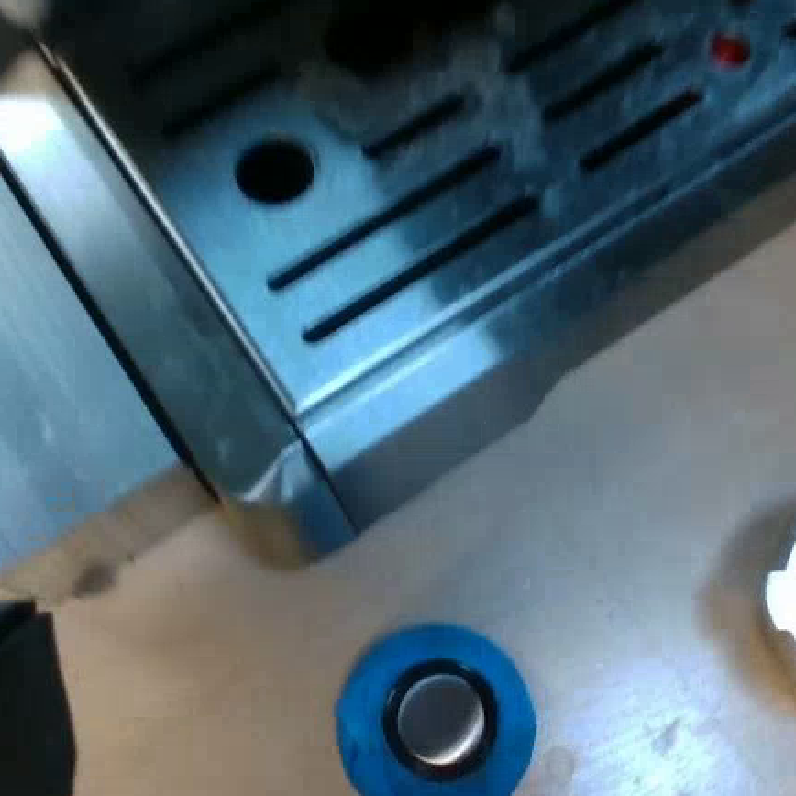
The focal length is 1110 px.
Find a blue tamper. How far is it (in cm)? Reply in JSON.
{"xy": [435, 721], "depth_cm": 27.9}
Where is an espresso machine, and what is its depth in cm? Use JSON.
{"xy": [419, 230], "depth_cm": 26.5}
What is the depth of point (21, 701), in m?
0.11
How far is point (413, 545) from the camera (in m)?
0.30
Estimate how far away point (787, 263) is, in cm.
32.5
